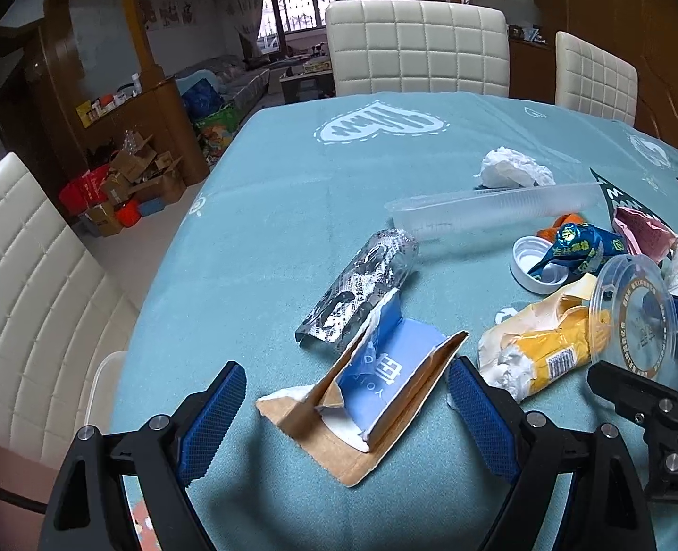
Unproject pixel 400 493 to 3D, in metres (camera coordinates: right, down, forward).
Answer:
(0.025, 0.090, 0.093)

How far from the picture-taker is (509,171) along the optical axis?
0.17 meters

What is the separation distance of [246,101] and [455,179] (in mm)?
3457

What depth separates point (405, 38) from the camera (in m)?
0.43

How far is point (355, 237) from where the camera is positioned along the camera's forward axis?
19.3 centimetres

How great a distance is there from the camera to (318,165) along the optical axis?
0.875 feet

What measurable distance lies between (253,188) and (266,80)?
440.5 centimetres

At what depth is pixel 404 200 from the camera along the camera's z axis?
0.21 m

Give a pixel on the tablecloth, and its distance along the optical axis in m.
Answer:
(299,198), 0.233 m

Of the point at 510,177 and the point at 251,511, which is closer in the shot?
the point at 251,511

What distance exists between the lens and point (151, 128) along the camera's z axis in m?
1.55

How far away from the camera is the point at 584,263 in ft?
0.40

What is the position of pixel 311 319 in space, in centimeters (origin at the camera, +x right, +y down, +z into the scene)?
(-1.2, 1.9, 12.9)

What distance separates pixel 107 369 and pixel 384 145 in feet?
1.60

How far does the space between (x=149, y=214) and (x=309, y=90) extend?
1.97 meters

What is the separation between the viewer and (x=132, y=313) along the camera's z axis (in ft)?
1.60

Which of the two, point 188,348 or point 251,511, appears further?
point 188,348

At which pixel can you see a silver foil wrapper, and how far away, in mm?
(361, 288), 133 mm

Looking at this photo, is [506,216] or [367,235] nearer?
[506,216]
